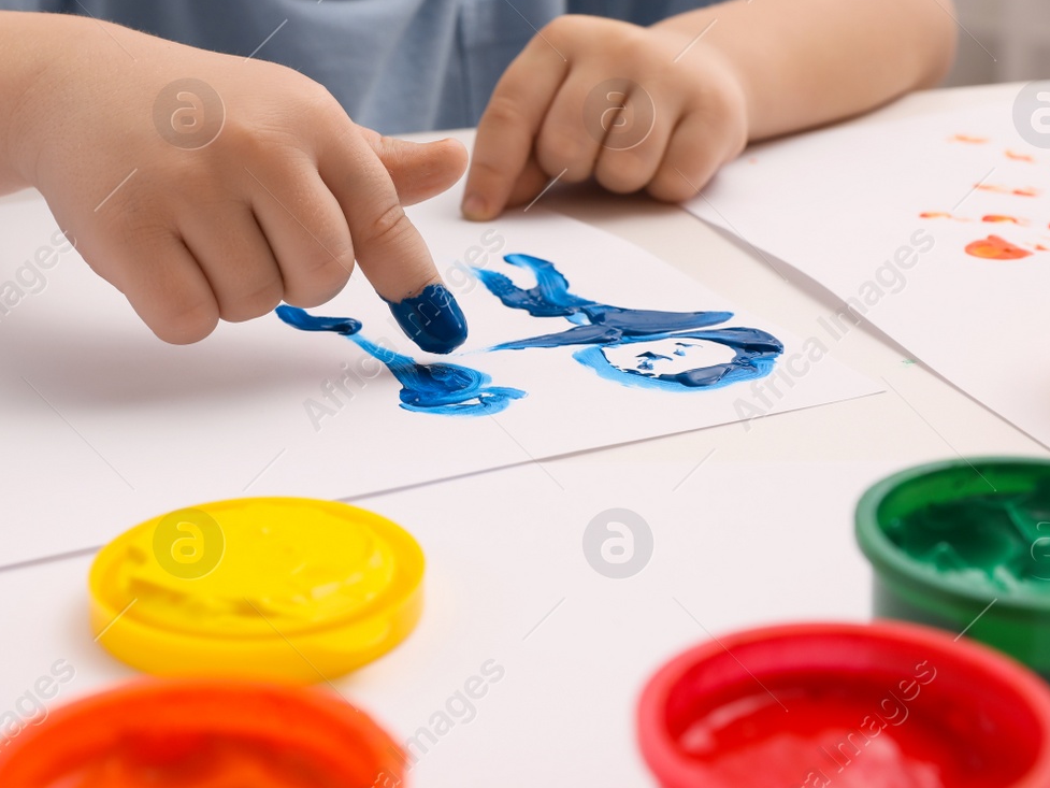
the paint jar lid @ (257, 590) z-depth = 34.9cm.
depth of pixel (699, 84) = 56.6cm.
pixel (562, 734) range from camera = 32.5cm.
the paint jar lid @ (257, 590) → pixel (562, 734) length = 5.8cm.
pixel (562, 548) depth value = 37.0cm.
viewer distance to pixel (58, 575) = 36.8cm.
